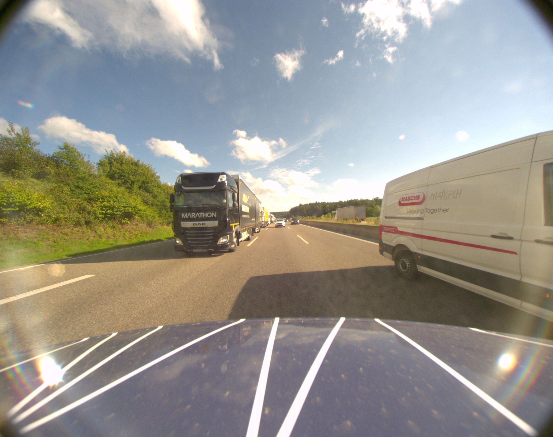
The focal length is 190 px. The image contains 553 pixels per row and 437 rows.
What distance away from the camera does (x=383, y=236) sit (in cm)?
532

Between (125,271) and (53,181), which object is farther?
(53,181)

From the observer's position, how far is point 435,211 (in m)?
3.66

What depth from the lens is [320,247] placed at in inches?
426

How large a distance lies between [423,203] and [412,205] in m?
0.32

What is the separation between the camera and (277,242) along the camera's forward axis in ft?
43.2

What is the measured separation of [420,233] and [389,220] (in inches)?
46.1

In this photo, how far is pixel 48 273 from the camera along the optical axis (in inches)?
265

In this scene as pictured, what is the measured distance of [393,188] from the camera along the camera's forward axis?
16.8ft

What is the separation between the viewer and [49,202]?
42.2 feet

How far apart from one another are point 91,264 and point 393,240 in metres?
11.2

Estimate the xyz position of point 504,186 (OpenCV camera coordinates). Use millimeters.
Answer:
(3208, -480, 2752)

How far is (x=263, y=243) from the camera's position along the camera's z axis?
13.1 meters

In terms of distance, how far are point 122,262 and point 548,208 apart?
40.4ft

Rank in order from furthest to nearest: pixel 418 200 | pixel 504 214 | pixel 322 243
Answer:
pixel 322 243, pixel 418 200, pixel 504 214

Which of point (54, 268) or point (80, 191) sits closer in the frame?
point (54, 268)

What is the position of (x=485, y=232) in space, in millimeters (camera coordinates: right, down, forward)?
(2695, 159, 2519)

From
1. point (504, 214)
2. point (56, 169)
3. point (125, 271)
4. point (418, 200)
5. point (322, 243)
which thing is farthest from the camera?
point (56, 169)

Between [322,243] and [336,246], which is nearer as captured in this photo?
[336,246]

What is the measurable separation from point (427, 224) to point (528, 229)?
59.6 inches

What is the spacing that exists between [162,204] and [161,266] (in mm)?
24809

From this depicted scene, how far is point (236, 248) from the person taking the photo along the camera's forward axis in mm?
9462

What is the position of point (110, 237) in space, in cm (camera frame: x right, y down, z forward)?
(-1430, 140, 1660)
